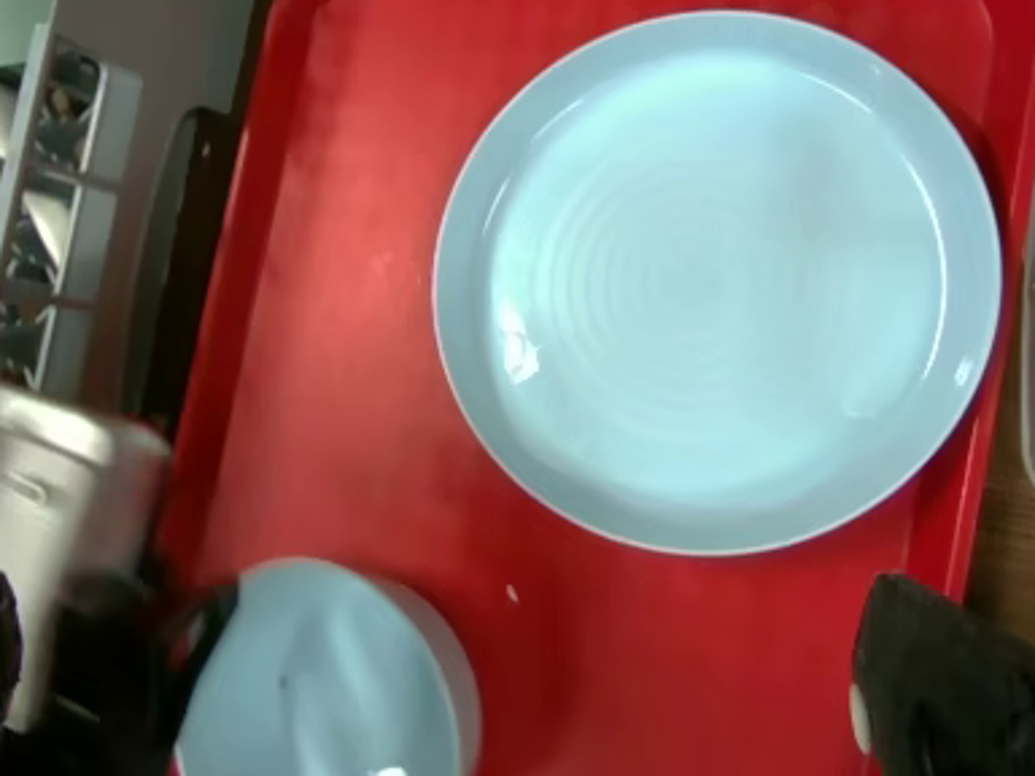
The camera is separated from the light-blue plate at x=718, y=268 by 31 cm.
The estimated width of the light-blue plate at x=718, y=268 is 19 cm.
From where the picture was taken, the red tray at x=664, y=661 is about 30 cm away.
